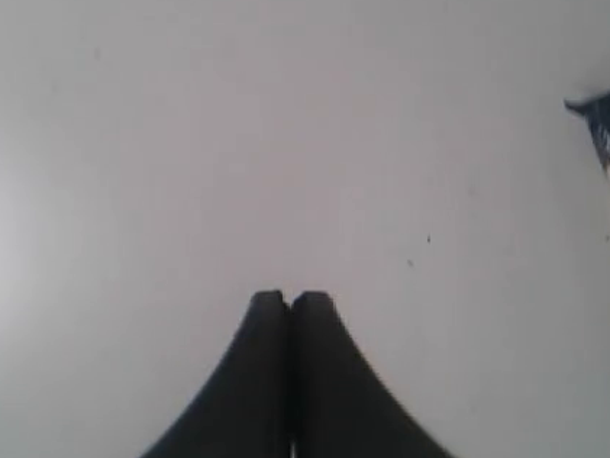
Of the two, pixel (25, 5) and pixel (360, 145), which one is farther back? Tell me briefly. Pixel (25, 5) is deeper.
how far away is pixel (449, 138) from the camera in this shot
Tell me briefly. I'd say 37.0 centimeters.
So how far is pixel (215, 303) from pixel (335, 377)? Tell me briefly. Roughly 34.4 centimeters.
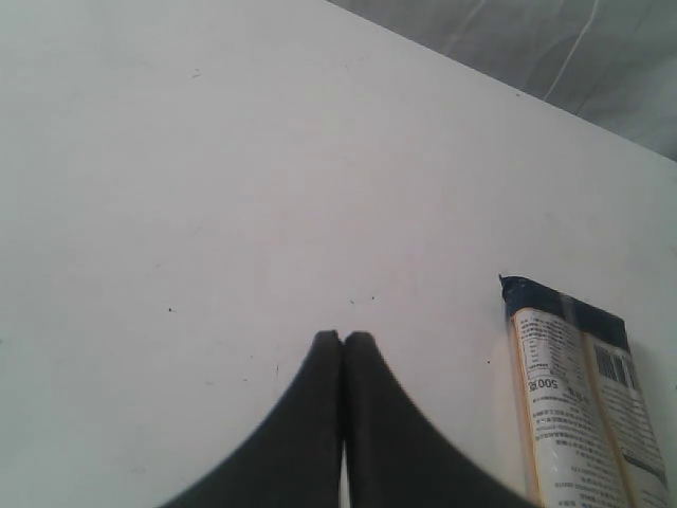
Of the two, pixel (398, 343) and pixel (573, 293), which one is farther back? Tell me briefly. Pixel (573, 293) is deeper.
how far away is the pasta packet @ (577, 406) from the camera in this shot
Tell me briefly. I'd say 27.4 centimeters.
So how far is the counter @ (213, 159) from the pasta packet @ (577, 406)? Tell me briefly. Roughly 27.7 centimeters.
